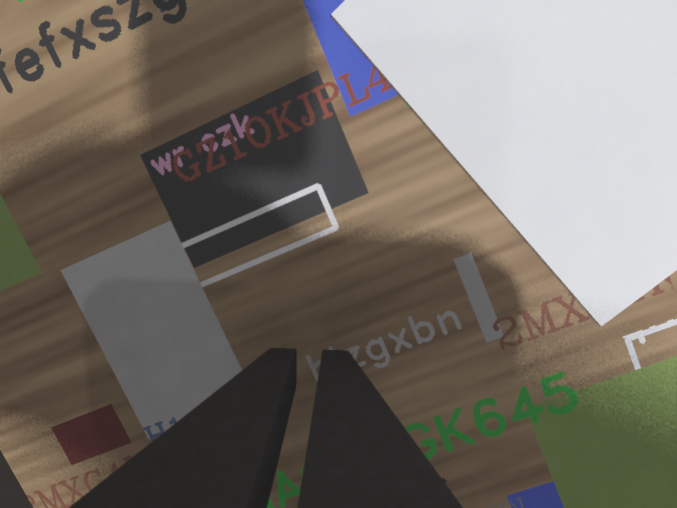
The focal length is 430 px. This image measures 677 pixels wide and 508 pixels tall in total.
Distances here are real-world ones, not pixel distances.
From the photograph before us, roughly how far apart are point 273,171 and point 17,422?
0.112m

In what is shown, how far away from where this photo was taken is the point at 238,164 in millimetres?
116

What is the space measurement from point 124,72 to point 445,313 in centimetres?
10.7

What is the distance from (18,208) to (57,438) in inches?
2.80

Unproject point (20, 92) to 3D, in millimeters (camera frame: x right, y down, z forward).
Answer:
(-86, -44, 117)

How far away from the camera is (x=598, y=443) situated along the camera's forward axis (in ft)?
0.398

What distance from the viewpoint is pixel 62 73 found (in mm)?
115

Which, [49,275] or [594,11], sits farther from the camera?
[49,275]

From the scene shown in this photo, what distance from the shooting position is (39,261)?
0.125 metres

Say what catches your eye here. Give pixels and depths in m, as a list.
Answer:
- tile (549, 122): 0.106 m

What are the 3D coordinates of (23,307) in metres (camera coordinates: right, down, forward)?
(-0.092, 0.016, 0.128)

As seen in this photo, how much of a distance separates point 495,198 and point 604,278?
3.5cm

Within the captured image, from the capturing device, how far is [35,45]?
0.377 feet

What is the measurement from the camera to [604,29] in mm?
102

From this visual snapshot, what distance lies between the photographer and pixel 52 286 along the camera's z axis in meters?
0.126

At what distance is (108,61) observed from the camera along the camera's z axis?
11.4cm
